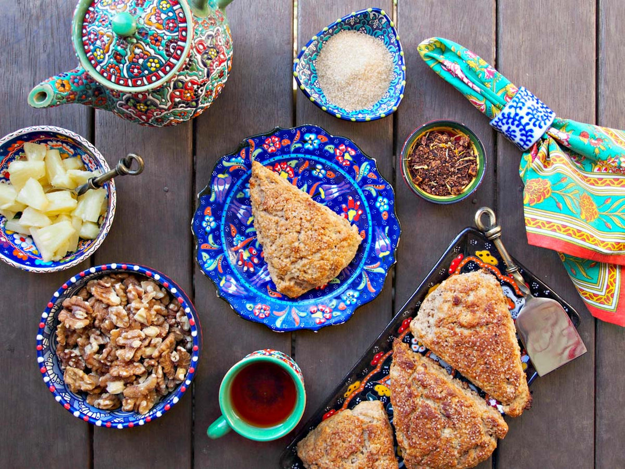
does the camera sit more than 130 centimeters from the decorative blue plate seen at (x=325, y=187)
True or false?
False
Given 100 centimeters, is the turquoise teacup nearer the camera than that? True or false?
True
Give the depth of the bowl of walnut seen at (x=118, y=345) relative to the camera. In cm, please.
59.6 centimeters
